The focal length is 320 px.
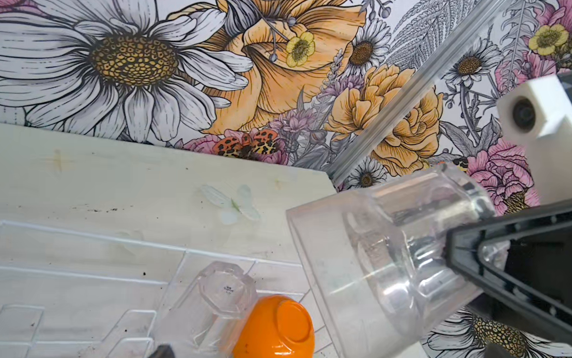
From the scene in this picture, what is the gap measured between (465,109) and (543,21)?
8.24 inches

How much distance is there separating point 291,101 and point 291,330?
16.41 inches

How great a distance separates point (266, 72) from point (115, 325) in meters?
0.414

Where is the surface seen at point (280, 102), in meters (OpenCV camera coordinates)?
(-0.007, -0.143, 0.650)

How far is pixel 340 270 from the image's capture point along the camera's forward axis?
0.131 m

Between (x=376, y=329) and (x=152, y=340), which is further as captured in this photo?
(x=152, y=340)

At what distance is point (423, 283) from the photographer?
0.129 m

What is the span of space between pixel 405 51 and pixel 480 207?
2.062 feet

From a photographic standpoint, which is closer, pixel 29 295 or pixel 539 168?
pixel 539 168

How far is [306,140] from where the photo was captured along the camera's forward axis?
78.1 centimetres

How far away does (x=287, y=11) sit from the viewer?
0.510 metres

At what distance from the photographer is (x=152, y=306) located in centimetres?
41.2

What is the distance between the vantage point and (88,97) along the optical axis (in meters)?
0.500

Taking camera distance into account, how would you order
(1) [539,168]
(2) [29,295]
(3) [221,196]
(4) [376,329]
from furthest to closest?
(3) [221,196] → (2) [29,295] → (1) [539,168] → (4) [376,329]

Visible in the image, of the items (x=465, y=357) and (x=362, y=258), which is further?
(x=465, y=357)

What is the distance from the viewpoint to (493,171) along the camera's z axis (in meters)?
0.631

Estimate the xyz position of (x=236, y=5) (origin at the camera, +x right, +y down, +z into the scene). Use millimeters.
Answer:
(-66, -231, 476)

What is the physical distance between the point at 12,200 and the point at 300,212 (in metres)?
0.403

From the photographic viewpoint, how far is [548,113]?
16.2cm

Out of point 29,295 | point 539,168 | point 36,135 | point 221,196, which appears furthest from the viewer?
point 221,196

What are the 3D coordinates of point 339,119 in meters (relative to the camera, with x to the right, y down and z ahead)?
(0.134, -0.134, 0.769)

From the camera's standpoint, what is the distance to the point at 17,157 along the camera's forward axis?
44.4cm

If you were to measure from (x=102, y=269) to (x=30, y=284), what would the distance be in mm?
63
